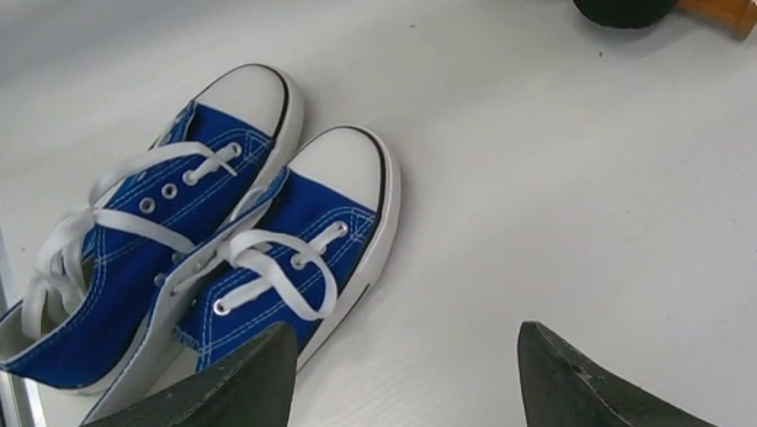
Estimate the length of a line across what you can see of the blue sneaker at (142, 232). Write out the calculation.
Real size ≈ 24.0 cm
Edge pixels: (29, 378), (269, 68)
Apparent size = √((269 − 29)² + (378 − 68)²) = 392 px
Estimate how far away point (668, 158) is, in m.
0.386
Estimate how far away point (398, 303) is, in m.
0.365
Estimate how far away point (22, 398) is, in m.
0.367
